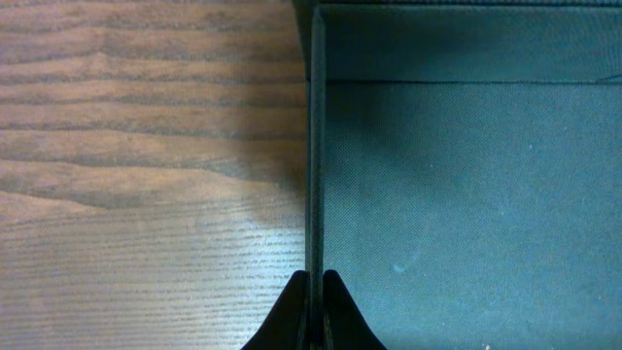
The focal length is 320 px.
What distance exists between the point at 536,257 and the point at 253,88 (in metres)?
0.152

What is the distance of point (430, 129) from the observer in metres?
0.139

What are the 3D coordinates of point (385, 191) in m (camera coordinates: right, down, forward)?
(0.033, 0.007, 0.144)

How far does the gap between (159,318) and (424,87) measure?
166 millimetres

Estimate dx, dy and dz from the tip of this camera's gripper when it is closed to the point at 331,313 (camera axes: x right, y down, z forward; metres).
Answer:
(0.005, -0.005, -0.029)

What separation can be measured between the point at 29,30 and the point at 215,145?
9.4 cm

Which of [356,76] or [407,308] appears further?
[407,308]

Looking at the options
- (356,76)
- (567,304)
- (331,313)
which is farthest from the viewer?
(567,304)

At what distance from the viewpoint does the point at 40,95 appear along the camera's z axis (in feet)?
0.462

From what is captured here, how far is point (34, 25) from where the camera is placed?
0.137 m

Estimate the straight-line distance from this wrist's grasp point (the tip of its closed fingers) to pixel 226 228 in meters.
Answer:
0.067

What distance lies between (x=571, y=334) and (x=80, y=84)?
0.853 feet

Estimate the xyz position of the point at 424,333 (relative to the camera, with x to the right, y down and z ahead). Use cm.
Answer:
(5.4, 7.7, 15.2)

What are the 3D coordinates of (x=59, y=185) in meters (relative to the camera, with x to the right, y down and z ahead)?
(-0.119, 0.004, 0.146)

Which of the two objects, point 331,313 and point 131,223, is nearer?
point 331,313

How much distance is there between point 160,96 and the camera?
140 millimetres

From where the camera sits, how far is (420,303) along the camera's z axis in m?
0.150

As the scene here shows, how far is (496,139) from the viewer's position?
13.9 centimetres

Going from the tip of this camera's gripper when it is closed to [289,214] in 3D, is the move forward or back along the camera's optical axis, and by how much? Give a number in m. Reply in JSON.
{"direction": "forward", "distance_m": 0.052}

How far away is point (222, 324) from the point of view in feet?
0.510

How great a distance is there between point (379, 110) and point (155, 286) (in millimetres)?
135

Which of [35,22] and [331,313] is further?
[35,22]

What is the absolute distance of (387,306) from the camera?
15.1 centimetres

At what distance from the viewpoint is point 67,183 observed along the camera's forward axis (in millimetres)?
146

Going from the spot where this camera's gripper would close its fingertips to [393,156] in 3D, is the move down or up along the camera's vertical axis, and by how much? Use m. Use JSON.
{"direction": "up", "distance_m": 0.043}

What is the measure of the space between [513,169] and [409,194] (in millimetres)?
48

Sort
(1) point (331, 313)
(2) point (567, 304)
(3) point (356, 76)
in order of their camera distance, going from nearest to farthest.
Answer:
(1) point (331, 313) < (3) point (356, 76) < (2) point (567, 304)
